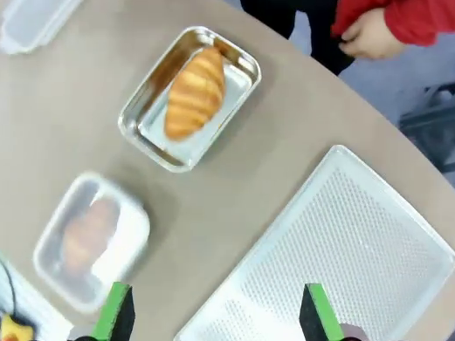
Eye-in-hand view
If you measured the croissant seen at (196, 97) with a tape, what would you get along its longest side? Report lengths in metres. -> roughly 0.118 metres
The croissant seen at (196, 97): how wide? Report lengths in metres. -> roughly 0.071 metres
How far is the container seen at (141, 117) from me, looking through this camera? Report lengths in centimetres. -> roughly 44.2 centimetres
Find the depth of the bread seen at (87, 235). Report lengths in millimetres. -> roughly 441 millimetres
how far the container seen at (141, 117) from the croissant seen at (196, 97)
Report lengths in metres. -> roughly 0.092 metres
